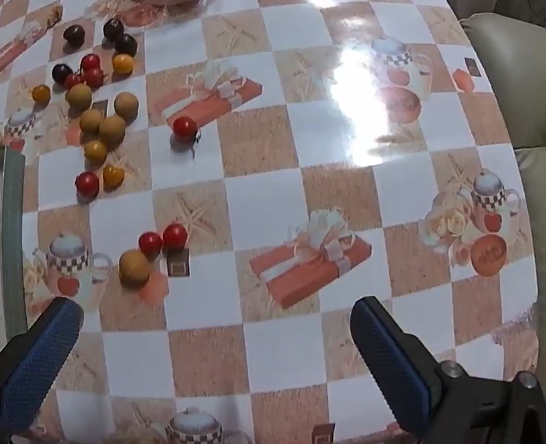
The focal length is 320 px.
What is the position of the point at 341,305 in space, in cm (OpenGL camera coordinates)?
(6.1, -7.1, -27.0)

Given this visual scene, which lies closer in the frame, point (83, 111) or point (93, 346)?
point (93, 346)

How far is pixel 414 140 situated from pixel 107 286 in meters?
0.324

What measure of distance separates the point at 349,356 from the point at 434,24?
382 millimetres

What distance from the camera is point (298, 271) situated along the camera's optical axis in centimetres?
27.3

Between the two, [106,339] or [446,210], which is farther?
[446,210]

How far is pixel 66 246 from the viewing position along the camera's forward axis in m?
0.267

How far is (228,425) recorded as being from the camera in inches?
9.68

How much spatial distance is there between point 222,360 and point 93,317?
12.9 cm

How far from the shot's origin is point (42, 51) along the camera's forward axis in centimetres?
29.3

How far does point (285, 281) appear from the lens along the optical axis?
27.2 centimetres

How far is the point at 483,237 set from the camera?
280 millimetres

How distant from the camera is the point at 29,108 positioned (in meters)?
0.283

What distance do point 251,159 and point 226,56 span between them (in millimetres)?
116

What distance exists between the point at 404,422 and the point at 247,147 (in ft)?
0.827

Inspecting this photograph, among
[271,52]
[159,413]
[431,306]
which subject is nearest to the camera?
[159,413]

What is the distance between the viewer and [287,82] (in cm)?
29.4

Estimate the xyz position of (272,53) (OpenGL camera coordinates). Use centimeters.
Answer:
(0.5, 17.0, -29.7)

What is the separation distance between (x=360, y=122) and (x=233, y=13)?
0.599 ft

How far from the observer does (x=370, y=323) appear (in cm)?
9.9

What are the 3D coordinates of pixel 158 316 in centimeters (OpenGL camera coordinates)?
(-9.9, -8.4, -26.4)

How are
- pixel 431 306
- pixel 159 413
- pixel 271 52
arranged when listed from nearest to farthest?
1. pixel 159 413
2. pixel 431 306
3. pixel 271 52

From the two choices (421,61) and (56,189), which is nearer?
(56,189)
